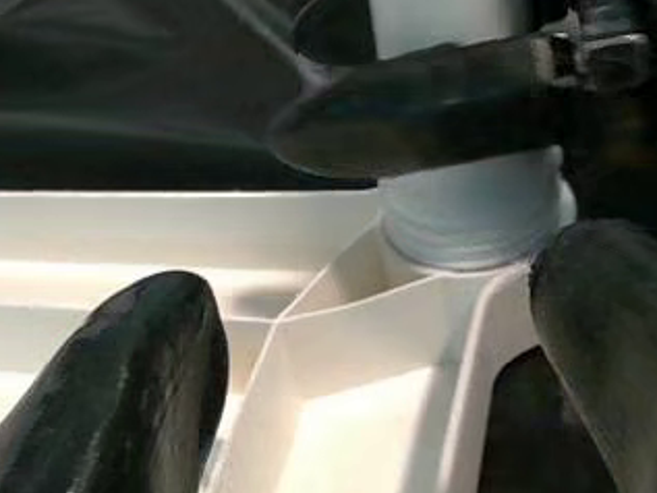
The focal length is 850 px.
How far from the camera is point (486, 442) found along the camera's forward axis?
0.705 ft

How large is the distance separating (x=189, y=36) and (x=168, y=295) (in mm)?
324

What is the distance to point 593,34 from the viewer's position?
16.2 cm

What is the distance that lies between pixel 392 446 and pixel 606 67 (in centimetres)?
10.1

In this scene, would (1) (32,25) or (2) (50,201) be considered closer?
(2) (50,201)

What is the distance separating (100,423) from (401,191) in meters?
0.151

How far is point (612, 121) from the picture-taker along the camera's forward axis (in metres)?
0.172

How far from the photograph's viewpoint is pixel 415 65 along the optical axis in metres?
0.172

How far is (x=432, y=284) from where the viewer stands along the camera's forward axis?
210 millimetres

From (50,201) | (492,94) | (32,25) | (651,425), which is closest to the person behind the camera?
(651,425)

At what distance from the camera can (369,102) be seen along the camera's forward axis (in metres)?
0.172

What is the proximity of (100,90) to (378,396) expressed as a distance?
219 mm

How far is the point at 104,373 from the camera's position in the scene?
7.3cm

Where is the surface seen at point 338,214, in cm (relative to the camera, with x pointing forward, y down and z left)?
(24.2, -0.9, -0.3)

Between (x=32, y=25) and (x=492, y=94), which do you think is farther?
(x=32, y=25)

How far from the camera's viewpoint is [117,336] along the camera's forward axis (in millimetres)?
79

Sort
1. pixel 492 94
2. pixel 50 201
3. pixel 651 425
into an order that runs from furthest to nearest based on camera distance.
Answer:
1. pixel 50 201
2. pixel 492 94
3. pixel 651 425

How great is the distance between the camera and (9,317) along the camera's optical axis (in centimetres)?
26.2

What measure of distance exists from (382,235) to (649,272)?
0.479ft

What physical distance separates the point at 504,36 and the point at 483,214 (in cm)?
4.5

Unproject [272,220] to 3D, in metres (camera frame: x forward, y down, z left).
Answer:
(0.251, -0.008, 0.017)

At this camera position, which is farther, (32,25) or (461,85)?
(32,25)

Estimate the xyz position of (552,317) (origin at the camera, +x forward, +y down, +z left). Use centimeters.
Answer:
(10.0, 0.8, -2.6)
